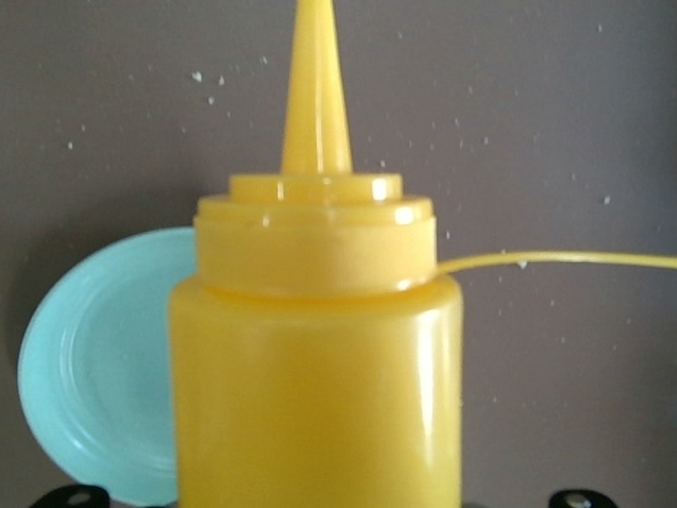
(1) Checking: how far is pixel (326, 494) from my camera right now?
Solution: 8.3 centimeters
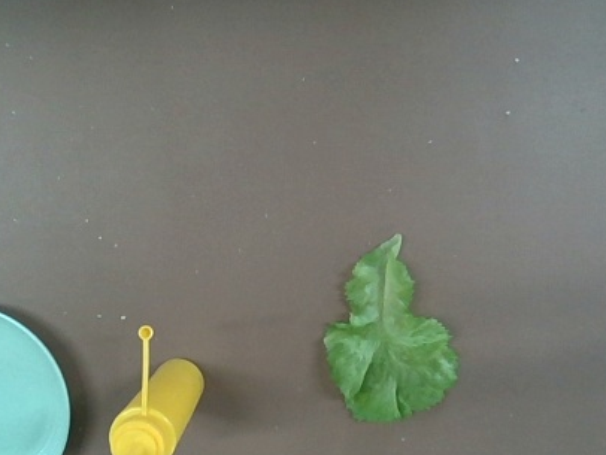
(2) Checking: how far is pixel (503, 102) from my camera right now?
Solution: 53.0 centimeters
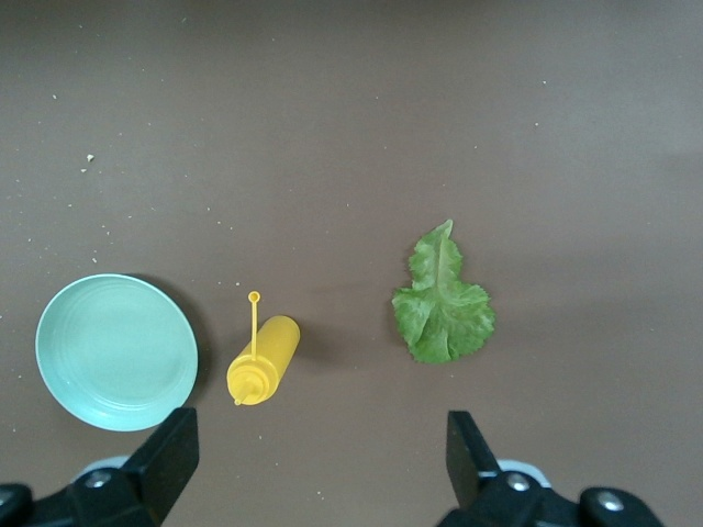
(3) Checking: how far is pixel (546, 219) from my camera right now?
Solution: 49.6 centimeters
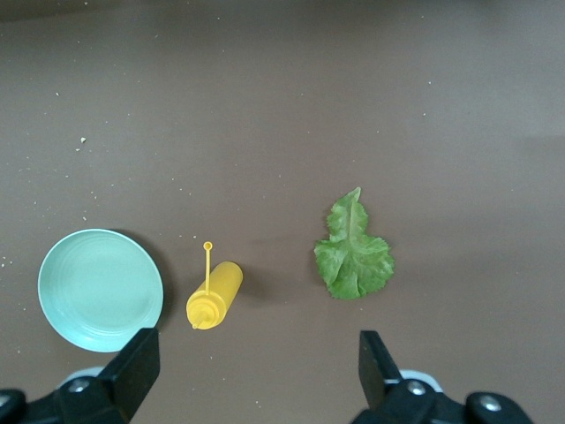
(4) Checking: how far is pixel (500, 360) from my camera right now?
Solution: 54.5 centimeters
